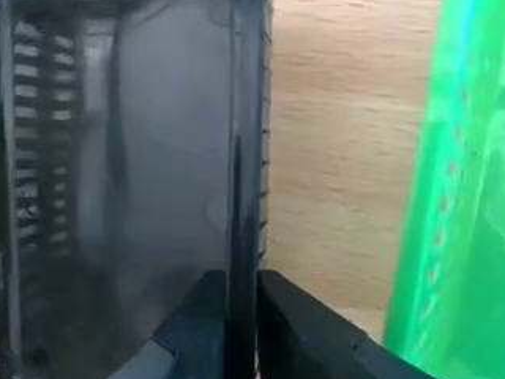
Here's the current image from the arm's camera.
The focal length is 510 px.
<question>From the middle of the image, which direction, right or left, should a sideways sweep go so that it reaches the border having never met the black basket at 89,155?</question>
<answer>right</answer>
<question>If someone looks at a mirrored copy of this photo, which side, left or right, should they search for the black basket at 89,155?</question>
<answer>right</answer>
